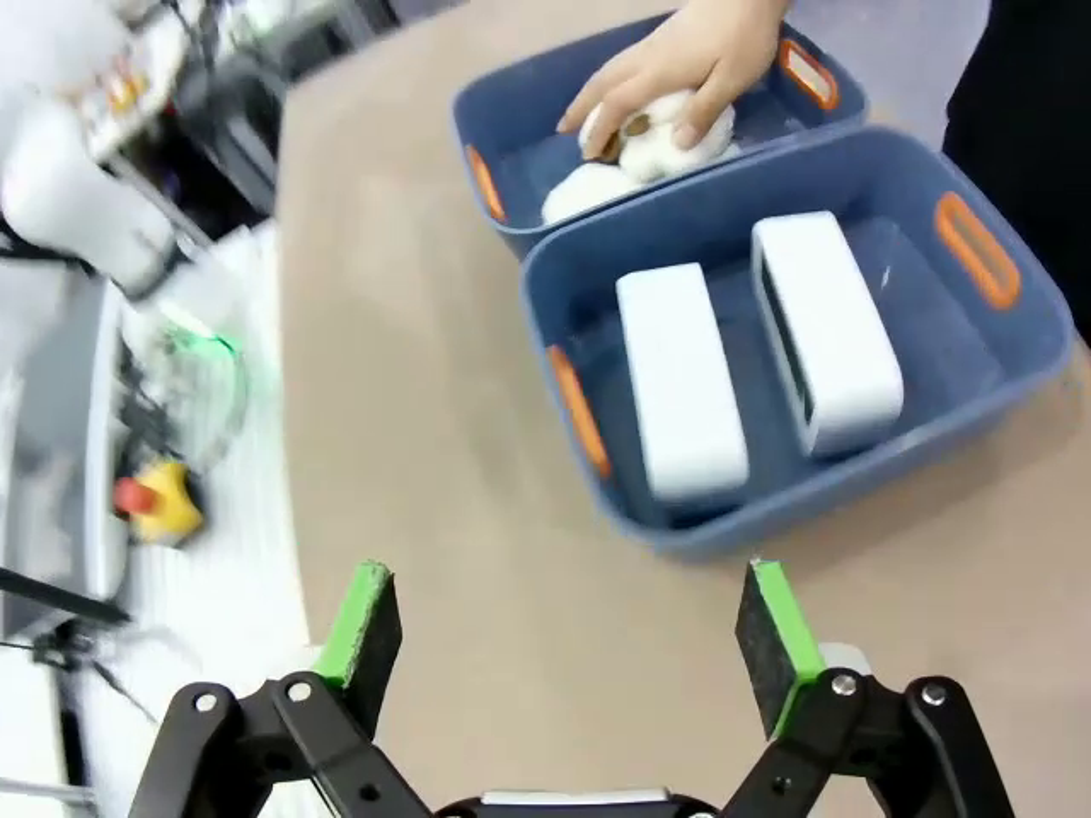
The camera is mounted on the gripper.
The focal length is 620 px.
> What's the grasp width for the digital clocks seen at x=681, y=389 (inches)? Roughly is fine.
2 inches
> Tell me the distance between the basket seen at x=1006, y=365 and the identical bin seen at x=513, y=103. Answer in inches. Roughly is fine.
17 inches
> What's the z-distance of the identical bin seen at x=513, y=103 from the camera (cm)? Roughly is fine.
47 centimeters
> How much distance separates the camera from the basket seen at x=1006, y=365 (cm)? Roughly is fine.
31 centimeters
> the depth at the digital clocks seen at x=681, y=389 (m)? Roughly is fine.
0.30 meters
